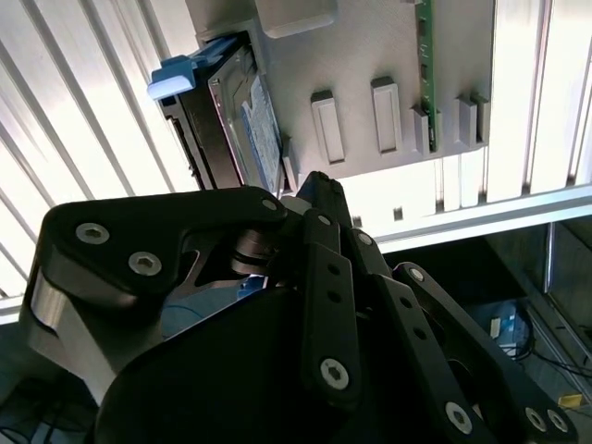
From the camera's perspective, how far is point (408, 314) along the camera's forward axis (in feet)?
0.285

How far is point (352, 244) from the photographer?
11.5 centimetres

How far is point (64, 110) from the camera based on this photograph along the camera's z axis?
0.979 ft

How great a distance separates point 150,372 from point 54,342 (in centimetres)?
3.5

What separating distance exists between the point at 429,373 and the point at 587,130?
1.110 feet

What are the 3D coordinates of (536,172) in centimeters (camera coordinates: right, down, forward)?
(21.9, -4.3, 32.8)

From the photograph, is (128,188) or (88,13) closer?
(88,13)

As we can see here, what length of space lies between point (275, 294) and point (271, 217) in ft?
0.084

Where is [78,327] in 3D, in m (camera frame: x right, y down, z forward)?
(-0.042, 0.021, 0.070)

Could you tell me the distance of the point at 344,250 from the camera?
0.382ft

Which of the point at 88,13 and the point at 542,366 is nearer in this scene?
the point at 88,13

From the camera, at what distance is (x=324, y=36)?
0.858ft

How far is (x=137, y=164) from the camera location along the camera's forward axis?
324 millimetres

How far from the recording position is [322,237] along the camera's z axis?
4.30 inches

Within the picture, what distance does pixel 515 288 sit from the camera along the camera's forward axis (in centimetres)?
109.3

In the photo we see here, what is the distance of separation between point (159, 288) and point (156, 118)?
0.876ft

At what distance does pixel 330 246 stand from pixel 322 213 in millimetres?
20

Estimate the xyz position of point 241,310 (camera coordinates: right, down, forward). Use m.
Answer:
(-0.012, 0.020, 0.080)

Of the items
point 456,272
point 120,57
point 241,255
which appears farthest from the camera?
point 456,272

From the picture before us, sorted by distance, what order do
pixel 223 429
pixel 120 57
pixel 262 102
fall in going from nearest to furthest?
pixel 223 429
pixel 262 102
pixel 120 57

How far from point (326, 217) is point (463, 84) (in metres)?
0.226

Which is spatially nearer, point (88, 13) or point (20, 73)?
point (88, 13)

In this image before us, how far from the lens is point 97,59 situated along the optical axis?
0.277 metres
